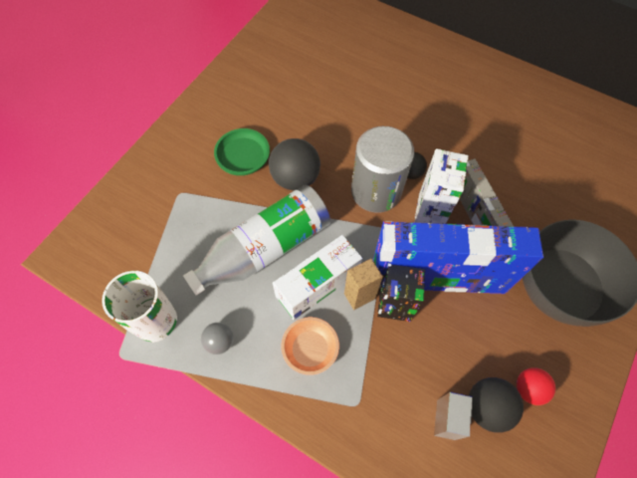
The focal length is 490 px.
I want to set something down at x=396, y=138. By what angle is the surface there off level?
~0°
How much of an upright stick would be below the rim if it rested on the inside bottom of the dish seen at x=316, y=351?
~0.7 inches
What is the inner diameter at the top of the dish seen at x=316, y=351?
~2.5 inches
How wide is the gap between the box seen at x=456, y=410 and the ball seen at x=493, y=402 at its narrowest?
~0.2 inches
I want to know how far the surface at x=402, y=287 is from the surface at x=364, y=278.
~1.8 inches
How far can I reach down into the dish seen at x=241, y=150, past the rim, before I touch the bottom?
~0.4 inches
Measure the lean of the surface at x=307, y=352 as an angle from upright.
~90°
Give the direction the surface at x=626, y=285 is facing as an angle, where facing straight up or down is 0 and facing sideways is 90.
~78°
